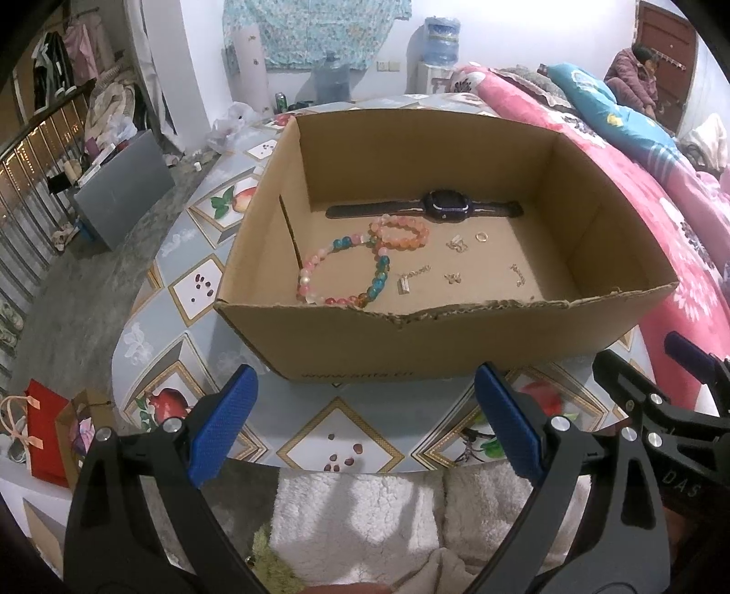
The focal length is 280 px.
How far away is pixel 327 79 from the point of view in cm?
159.3

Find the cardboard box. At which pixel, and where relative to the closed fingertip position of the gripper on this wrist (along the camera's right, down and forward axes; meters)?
[411,343], offset (0.021, -0.010, 0.000)

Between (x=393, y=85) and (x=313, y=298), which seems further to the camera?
(x=393, y=85)

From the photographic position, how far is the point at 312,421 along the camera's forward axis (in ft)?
0.602

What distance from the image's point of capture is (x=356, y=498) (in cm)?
16.4

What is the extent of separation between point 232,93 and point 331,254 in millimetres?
2120

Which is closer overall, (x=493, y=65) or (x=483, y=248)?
(x=483, y=248)

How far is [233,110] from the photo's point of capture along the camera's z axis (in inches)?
56.89

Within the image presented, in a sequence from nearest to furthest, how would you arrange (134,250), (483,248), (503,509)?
(503,509), (483,248), (134,250)

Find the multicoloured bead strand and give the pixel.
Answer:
(347, 274)

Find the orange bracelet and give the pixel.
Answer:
(402,232)

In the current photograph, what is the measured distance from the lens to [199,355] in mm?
211

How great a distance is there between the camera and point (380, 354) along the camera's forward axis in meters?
0.143

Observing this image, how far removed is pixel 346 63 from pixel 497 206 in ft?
6.576

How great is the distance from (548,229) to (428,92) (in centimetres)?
191.0

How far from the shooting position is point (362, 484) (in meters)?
0.169

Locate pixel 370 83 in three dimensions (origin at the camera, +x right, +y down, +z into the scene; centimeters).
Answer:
(2.7, -159.0, 172.4)

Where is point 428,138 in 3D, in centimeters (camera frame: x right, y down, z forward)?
(6.2, -15.5, 25.0)

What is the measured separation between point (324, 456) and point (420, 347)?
4.39 inches

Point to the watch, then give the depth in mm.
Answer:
(445, 207), 285 mm

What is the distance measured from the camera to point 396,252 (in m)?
0.267
